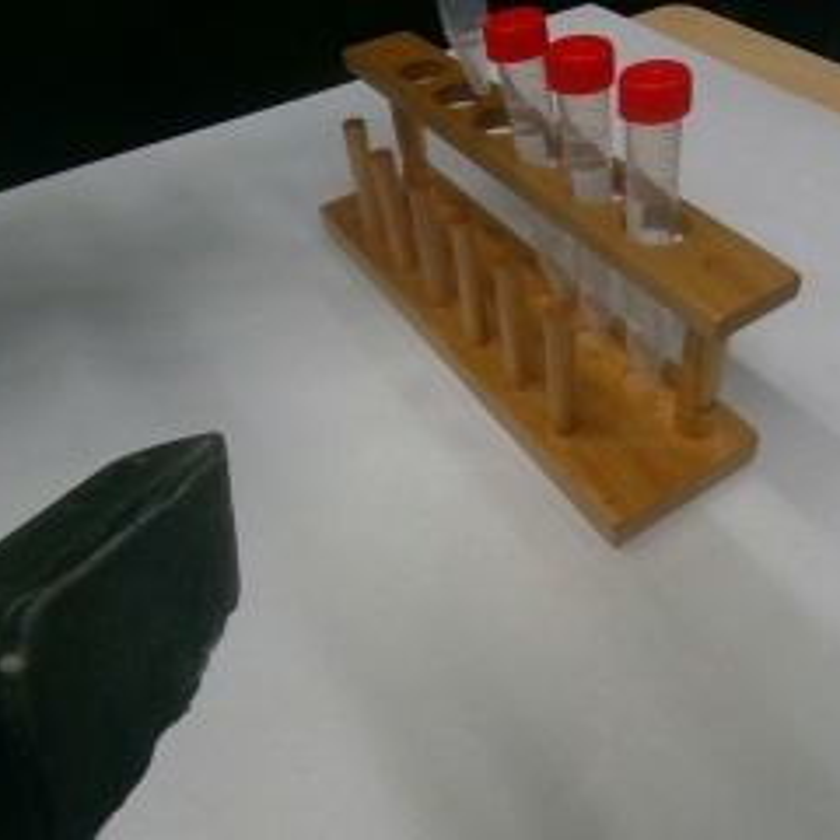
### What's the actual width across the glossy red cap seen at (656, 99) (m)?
0.019

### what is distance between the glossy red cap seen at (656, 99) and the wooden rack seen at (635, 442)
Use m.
0.117

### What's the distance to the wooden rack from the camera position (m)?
0.275

